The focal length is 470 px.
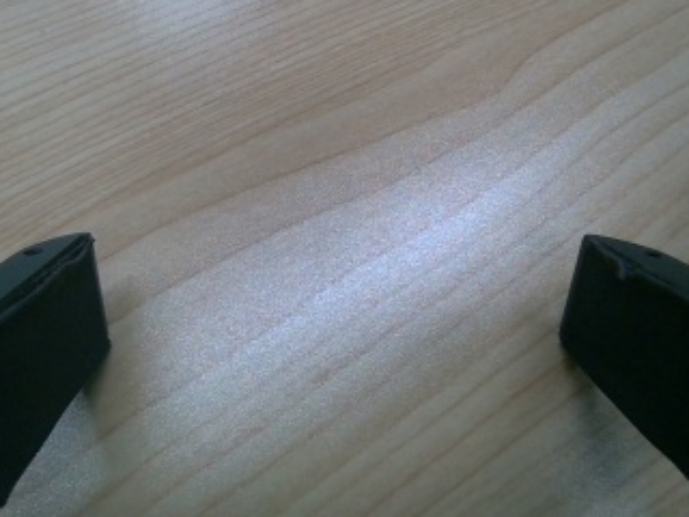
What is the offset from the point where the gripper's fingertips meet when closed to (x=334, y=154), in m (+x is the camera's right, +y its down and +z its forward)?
(-0.003, -0.028, 0.003)

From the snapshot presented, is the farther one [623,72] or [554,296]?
[623,72]

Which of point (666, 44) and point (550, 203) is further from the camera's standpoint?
point (666, 44)

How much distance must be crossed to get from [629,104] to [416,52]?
0.058 metres

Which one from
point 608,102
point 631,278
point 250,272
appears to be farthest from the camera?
point 608,102

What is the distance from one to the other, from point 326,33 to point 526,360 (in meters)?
0.099

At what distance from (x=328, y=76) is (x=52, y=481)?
0.365 ft

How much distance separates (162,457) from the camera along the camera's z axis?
8.5 centimetres

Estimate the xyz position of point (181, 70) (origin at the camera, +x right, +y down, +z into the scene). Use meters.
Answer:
(-0.044, -0.050, 0.121)

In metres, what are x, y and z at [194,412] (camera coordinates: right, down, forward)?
(-0.029, 0.030, 0.089)

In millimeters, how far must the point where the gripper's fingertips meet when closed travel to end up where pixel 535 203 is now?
47

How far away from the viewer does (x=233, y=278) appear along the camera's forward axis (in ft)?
0.328

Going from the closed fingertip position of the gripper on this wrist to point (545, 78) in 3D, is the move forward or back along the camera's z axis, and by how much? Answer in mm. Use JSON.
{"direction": "forward", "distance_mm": 19}

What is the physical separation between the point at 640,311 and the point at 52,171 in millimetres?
122

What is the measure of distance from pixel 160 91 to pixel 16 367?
0.083m

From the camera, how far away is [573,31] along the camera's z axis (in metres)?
0.139

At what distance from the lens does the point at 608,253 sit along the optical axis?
0.080m

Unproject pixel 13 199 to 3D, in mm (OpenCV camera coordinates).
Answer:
(-77, -14, 102)

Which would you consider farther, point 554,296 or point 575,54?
point 575,54

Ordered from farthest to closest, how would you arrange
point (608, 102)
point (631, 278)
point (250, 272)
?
point (608, 102), point (250, 272), point (631, 278)

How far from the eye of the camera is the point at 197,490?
0.275ft

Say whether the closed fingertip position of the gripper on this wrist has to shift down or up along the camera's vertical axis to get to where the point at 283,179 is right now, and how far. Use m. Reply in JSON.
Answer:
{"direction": "up", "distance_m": 0.021}

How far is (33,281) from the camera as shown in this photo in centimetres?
6.4

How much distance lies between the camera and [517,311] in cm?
10.4

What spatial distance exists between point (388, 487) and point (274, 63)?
4.16 inches

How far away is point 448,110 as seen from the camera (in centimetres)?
12.3

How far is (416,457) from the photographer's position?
0.296ft
